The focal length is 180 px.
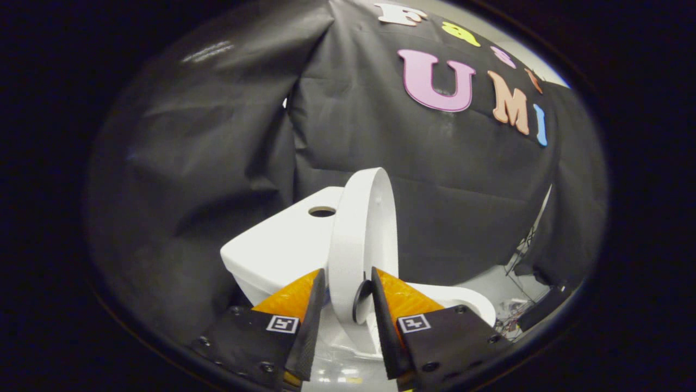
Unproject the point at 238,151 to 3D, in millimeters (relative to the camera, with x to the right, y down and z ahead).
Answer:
(-209, -109, 267)

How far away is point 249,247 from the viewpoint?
16.5cm

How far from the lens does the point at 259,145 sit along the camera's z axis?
1.076 ft

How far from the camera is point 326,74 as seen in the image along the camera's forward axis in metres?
0.44

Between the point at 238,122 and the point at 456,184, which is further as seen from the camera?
the point at 456,184

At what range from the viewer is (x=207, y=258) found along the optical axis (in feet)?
0.71

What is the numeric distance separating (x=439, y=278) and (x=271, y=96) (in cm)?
111.4

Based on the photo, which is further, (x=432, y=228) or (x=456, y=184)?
(x=432, y=228)

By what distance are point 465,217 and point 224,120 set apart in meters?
0.85

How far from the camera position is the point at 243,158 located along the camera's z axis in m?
0.28

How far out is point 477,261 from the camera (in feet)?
2.47

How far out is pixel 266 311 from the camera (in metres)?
0.07

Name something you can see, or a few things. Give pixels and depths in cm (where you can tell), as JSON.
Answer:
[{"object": "toilet lid", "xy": [362, 228]}, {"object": "tank", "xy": [288, 240], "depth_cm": 18.9}]

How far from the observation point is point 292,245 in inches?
7.05

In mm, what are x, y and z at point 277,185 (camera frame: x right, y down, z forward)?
(-189, -50, 423)

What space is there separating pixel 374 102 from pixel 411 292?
1.961 feet

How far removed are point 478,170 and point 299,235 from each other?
26.87 inches

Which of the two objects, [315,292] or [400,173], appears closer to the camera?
[315,292]
